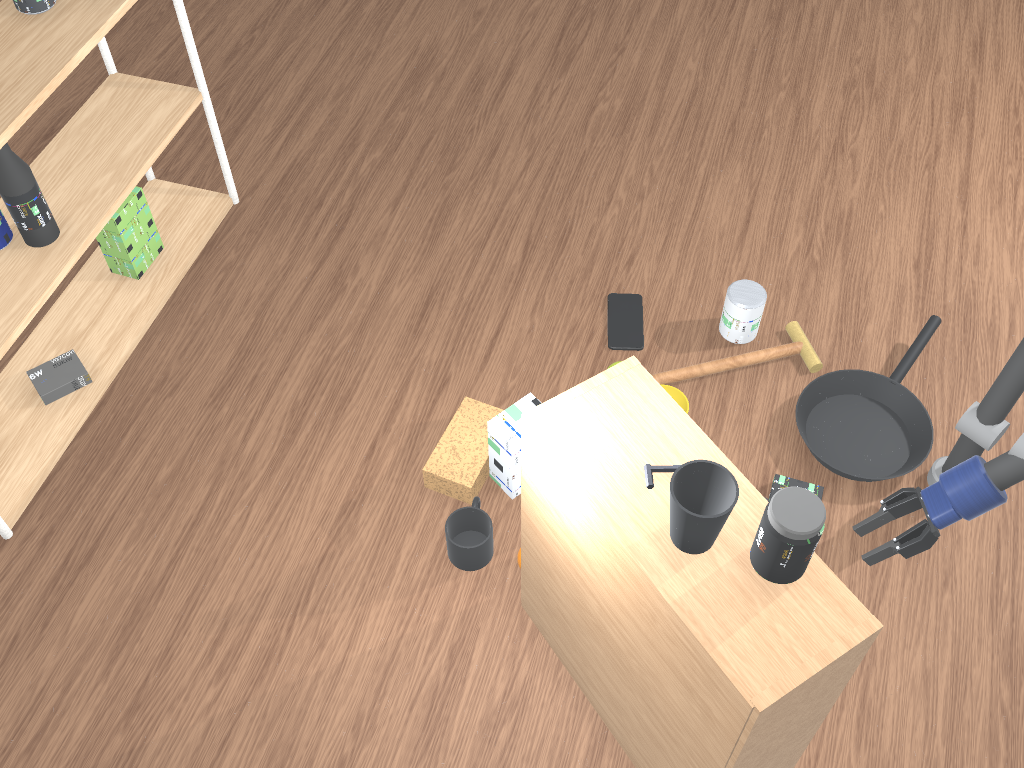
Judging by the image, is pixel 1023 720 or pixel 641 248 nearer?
pixel 1023 720

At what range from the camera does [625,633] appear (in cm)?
131.4

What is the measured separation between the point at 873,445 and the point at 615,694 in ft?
2.39

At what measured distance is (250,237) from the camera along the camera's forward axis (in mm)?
2223

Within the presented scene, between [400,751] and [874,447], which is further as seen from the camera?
[874,447]

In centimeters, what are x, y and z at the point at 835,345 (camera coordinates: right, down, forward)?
(62.4, -7.4, 203.1)

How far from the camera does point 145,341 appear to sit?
204.9cm

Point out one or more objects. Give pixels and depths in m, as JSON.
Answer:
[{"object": "mug", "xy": [469, 534], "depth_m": 1.778}, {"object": "phone", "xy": [625, 322], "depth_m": 2.060}]

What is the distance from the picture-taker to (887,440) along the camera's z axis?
6.201ft

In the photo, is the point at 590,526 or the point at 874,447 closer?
the point at 590,526

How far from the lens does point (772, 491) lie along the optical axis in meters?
1.80

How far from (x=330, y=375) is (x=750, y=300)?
0.80m

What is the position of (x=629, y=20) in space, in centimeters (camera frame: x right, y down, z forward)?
(30.1, -93.1, 269.6)

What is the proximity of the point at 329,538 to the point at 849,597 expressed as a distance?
0.93 meters

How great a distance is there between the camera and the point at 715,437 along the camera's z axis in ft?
6.24

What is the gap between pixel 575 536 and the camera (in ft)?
4.32

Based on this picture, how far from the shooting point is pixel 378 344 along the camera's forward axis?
2.04 meters

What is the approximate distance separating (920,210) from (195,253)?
1.54 meters
